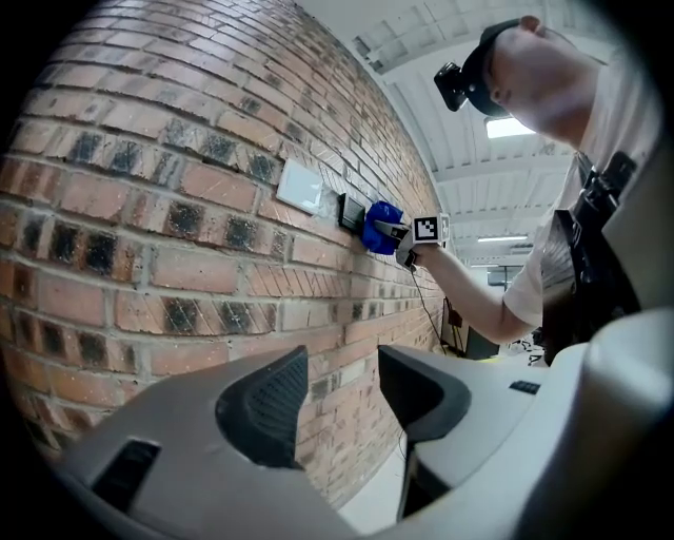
- is the camera less than 30 cm away from point (x=356, y=250)
Yes or no?
= No
- is the camera less than 4.3 cm away from point (x=395, y=348)
Yes or no?
= No
- is the camera less than 65 cm away from point (x=318, y=378)
Yes or no?
= Yes
